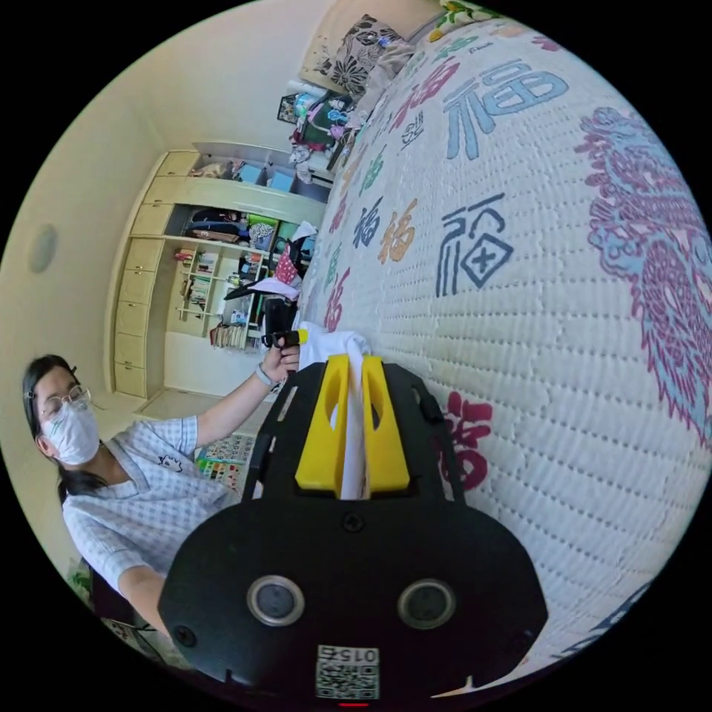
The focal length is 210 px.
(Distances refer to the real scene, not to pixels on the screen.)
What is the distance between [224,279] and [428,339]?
10.270ft

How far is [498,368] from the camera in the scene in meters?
0.080

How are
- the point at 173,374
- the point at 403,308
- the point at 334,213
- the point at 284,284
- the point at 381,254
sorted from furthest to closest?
the point at 173,374, the point at 284,284, the point at 334,213, the point at 381,254, the point at 403,308

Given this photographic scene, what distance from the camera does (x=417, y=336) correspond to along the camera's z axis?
13.6cm

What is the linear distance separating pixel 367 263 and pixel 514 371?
207 millimetres

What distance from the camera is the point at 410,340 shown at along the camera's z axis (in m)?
0.142

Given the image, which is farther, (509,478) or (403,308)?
(403,308)

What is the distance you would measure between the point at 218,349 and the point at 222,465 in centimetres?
177.2

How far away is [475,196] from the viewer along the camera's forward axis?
9.3 centimetres

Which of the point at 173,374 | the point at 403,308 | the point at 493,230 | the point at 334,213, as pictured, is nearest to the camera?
the point at 493,230

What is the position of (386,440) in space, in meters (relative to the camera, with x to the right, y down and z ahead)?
(0.011, 0.028, 0.071)

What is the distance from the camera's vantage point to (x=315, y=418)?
7.9 cm

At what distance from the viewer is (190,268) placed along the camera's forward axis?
2.115m

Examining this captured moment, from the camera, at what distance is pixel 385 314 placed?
179mm

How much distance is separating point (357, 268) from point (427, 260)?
0.143m

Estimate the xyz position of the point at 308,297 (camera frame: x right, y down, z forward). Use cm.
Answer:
(-14.5, -20.1, 63.6)

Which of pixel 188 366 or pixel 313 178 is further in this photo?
pixel 188 366

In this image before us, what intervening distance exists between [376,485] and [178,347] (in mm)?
3527

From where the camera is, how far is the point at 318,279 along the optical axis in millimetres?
549

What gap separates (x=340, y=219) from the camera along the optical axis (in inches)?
18.50

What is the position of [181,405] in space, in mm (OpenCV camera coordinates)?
(-2377, 606, 2238)

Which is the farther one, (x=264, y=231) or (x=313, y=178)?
(x=264, y=231)

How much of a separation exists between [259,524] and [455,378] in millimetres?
104
